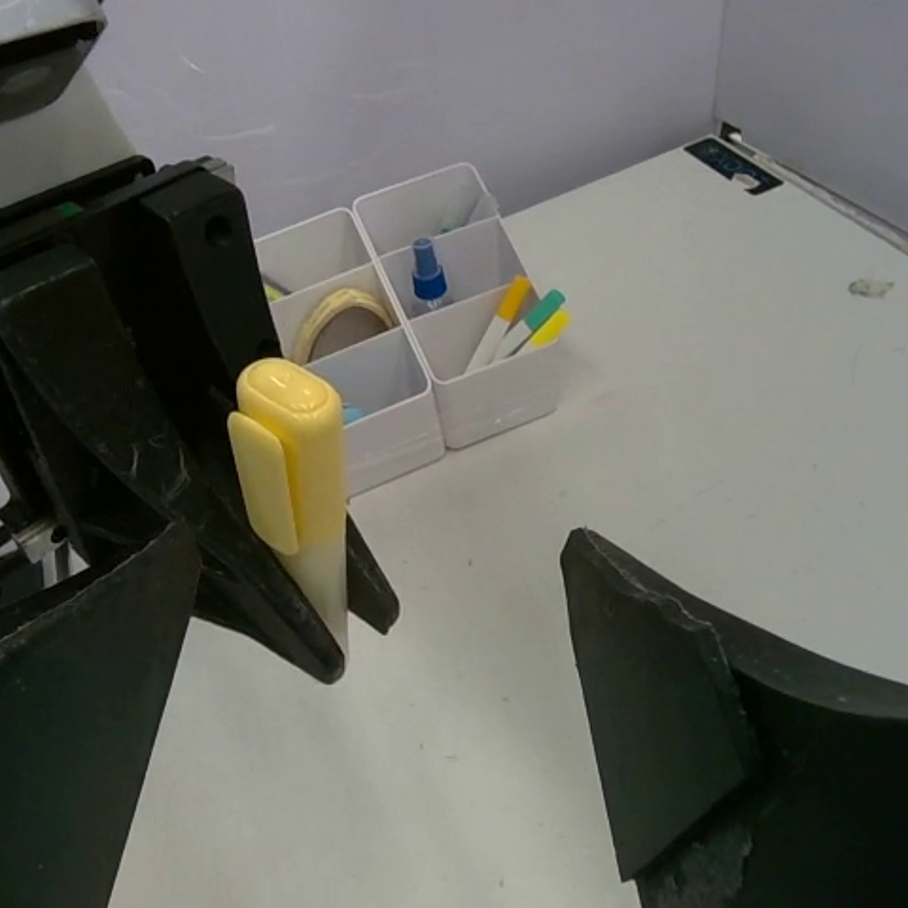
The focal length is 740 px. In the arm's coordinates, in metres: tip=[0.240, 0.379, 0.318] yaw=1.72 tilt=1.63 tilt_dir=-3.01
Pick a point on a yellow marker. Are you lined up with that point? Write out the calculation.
Yellow marker: at (288, 436)
Where the gripper would land, going straight down: (503, 894)
Offset right in the picture ≈ -0.013 m
Offset up in the picture ≈ 0.011 m
Picture right, in the arm's axes = (cos(yaw), sin(yaw)) = (cos(1.72), sin(1.72)) = (-0.149, 0.989)
Picture up, in the arm's axes = (-sin(yaw), cos(yaw)) = (-0.989, -0.149)
Move = offset right · picture right + offset up · picture up = -0.013 · (-0.149, 0.989) + 0.011 · (-0.989, -0.149) = (-0.009, -0.014) m
Goal = tip + move = (0.240, 0.379) + (-0.009, -0.014) = (0.231, 0.365) m
Distance to move = √((-0.009)² + (-0.014)²) = 0.017 m
Lined up (within 0.02 m)? 0.017 < 0.02, so yes
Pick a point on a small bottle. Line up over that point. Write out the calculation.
Small bottle: at (432, 292)
Where the gripper would land, going straight down: (503, 894)
Offset right in the picture ≈ -0.011 m
Offset up in the picture ≈ 0.343 m
Picture right, in the arm's axes = (cos(yaw), sin(yaw)) = (cos(1.72), sin(1.72)) = (-0.149, 0.989)
Picture up, in the arm's axes = (-sin(yaw), cos(yaw)) = (-0.989, -0.149)
Move = offset right · picture right + offset up · picture up = -0.011 · (-0.149, 0.989) + 0.343 · (-0.989, -0.149) = (-0.338, -0.062) m
Goal = tip + move = (0.240, 0.379) + (-0.338, -0.062) = (-0.098, 0.317) m
Distance to move = √((-0.338)² + (-0.062)²) = 0.344 m
Already lined up (within 0.02 m)? 0.344 ≥ 0.02, so no
